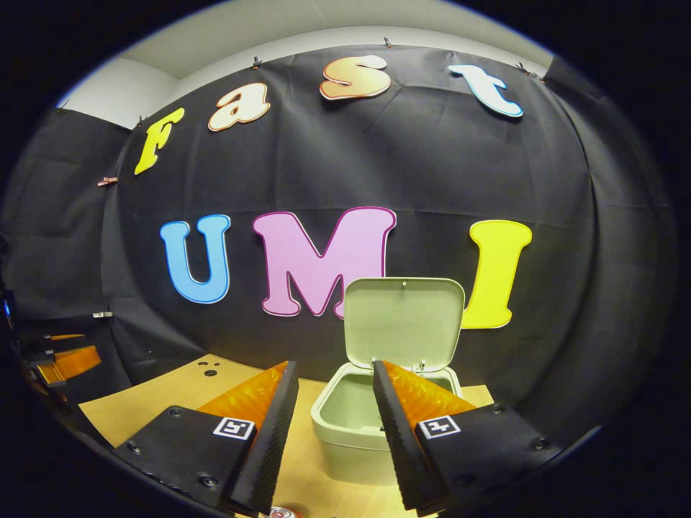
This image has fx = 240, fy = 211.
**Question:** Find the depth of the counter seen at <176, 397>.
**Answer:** 17.7 inches

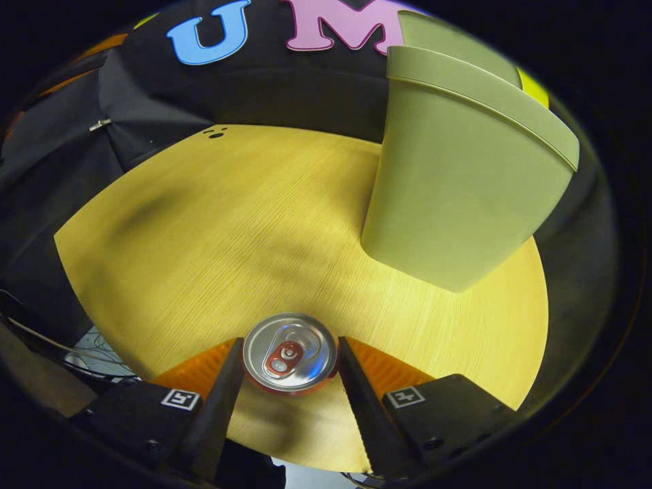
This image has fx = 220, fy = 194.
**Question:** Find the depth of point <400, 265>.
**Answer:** 10.3 inches

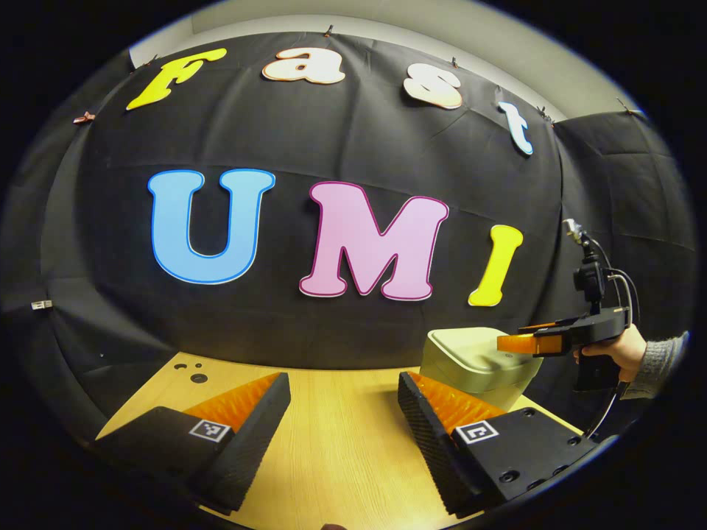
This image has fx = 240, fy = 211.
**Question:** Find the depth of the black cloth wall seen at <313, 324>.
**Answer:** 23.8 inches

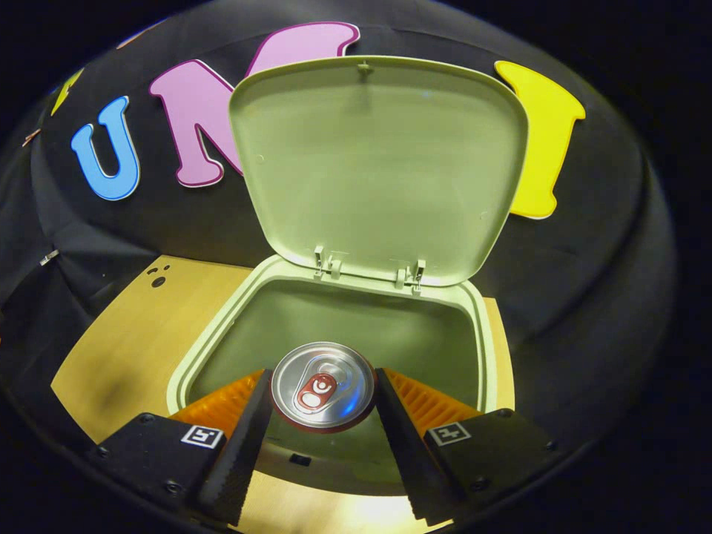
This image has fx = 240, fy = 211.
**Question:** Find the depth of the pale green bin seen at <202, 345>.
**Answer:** 5.3 inches

